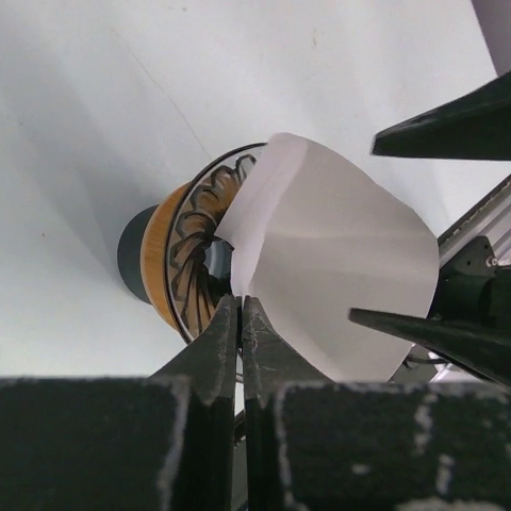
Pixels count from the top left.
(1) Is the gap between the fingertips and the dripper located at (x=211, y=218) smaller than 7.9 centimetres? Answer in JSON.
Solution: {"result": true}
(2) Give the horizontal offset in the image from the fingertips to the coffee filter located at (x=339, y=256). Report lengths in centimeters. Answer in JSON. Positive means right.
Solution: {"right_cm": 3.9}
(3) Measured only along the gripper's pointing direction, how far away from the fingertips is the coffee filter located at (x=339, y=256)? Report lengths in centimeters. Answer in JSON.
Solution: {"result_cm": 2.6}
